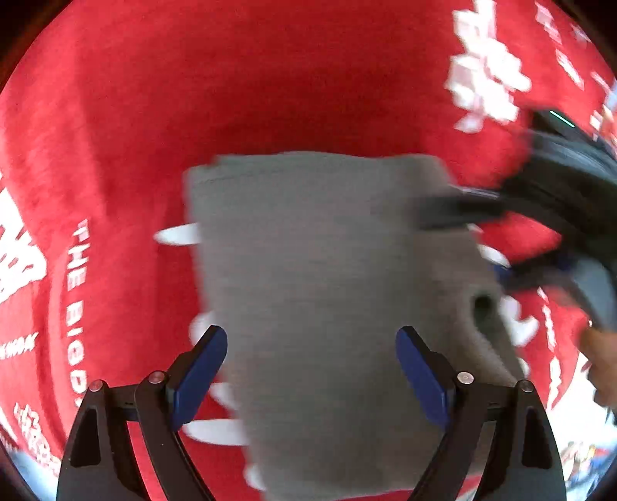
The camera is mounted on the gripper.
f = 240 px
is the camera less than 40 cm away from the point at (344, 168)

Yes

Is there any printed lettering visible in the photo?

Yes, there is white lettering printed on the left side.

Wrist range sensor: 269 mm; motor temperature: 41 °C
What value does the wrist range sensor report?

269 mm

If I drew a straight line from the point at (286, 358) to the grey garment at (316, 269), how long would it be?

7.6 cm

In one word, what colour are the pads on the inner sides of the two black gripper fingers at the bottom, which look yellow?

Blue

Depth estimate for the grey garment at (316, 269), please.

19.6 cm

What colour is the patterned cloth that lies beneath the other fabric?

Red and white

